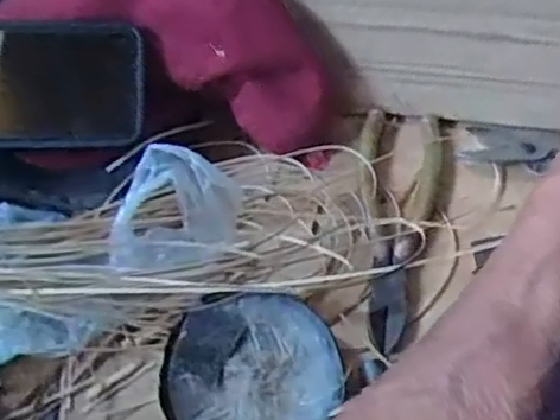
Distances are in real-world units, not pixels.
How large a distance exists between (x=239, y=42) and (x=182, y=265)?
13.8 centimetres

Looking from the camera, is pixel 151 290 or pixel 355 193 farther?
pixel 355 193

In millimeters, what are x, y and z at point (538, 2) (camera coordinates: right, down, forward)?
(158, -127, 450)

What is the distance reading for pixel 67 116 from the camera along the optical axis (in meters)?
0.457

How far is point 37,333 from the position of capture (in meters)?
0.421

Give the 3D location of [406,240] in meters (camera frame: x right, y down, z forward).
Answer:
(0.076, 0.018, 0.449)

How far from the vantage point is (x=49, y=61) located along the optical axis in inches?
17.35

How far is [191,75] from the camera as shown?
1.527ft

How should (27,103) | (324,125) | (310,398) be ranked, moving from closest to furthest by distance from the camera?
(310,398)
(27,103)
(324,125)

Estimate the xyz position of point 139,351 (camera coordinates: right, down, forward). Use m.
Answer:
(-0.079, 0.080, 0.425)

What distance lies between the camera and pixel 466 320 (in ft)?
0.771

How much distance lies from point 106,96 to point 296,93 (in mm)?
117

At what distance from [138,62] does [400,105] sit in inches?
6.92

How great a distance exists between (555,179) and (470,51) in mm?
243

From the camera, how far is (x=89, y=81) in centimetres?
45.4

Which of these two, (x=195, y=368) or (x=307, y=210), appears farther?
(x=307, y=210)

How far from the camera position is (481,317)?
0.766 feet

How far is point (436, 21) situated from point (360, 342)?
0.206 meters

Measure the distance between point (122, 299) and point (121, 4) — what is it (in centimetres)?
17.5

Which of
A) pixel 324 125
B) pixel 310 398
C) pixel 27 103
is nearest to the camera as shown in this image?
pixel 310 398

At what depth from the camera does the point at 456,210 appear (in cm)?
47.4

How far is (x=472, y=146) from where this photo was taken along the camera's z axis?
491mm
